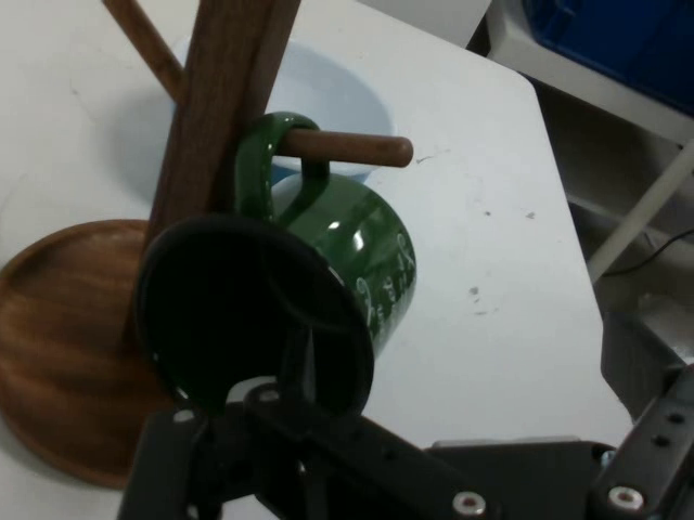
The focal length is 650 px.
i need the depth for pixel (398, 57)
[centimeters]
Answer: 68.1 cm
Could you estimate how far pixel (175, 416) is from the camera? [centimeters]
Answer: 12.9 cm
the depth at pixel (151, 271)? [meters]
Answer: 0.230 m
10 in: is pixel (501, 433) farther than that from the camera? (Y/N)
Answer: Y
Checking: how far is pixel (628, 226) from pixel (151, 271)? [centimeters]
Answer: 125.6 cm
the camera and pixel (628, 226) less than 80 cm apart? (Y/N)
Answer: N
